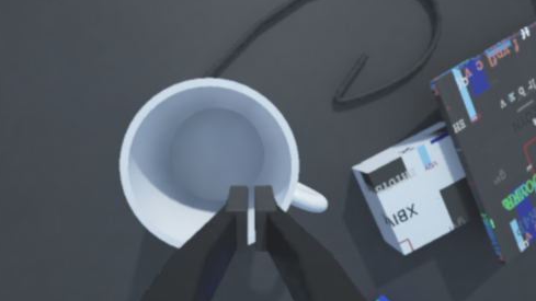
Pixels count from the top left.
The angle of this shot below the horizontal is 81 degrees.
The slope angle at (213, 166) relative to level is 0 degrees.
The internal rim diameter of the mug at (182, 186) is 0.09 m.
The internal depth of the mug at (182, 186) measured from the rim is 0.08 m.
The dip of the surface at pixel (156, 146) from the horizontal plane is 86 degrees.
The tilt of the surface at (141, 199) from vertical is 4 degrees.
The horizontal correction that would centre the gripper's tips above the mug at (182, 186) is 0.02 m.
